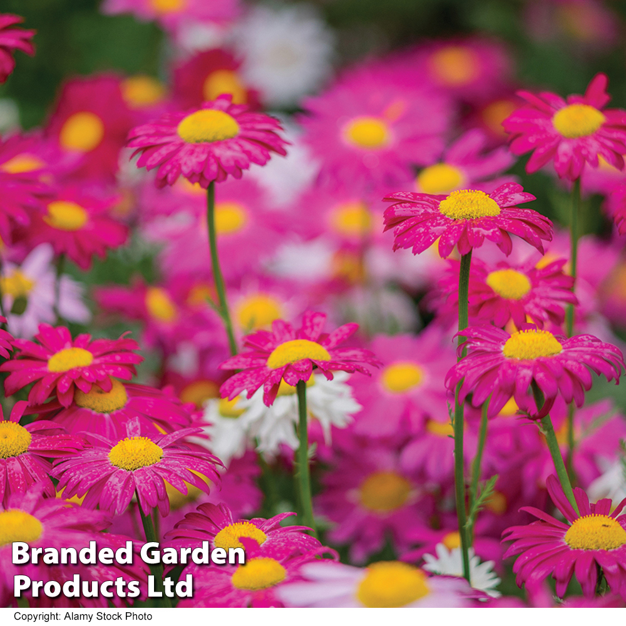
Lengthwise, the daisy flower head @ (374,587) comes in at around 7 centimetres.
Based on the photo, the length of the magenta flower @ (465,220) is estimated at 6 centimetres.
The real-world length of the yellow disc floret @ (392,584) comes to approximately 2 centimetres.
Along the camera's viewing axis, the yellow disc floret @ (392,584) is 39 centimetres out.
